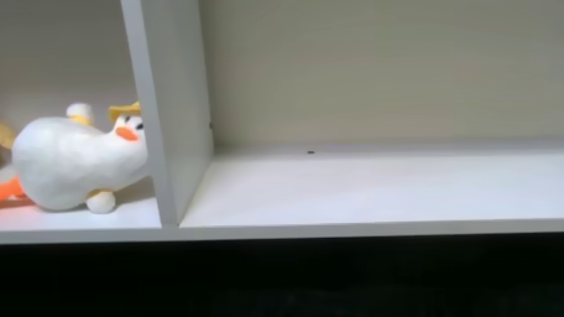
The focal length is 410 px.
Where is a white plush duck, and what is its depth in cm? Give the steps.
Pixel: (77, 164)
Edge pixels: (49, 118), (50, 210)
Size in pixels = sqrt((50 - 49)**2 + (210 - 118)**2) = 92 px
True size ~ 7.5 cm
Distance = focal length * true size / size in pixels = 410 * 7.5 / 92 = 33.4 cm
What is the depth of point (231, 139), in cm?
47.7
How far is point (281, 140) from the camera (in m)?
0.48
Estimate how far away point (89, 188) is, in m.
0.33
